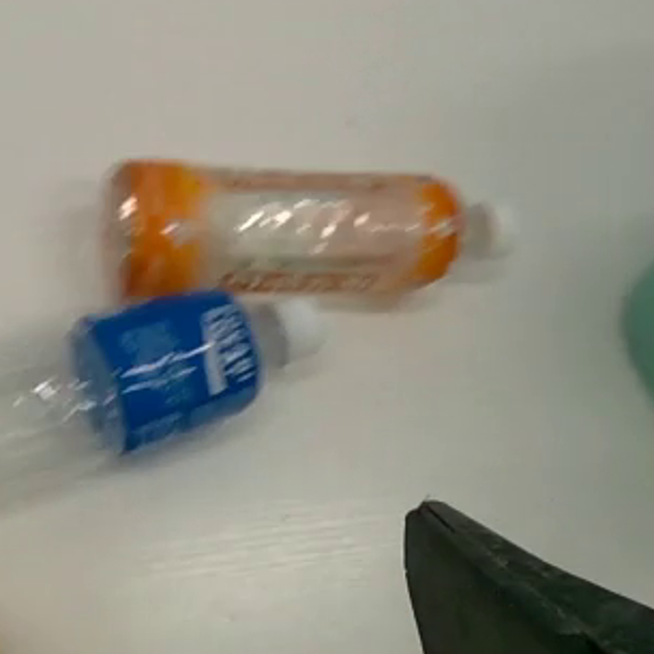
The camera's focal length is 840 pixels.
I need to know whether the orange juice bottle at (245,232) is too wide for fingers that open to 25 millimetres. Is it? Yes.
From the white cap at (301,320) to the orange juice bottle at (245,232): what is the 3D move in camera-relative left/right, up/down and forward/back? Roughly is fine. Left: 27 millimetres, up: 39 millimetres and back: 10 millimetres.
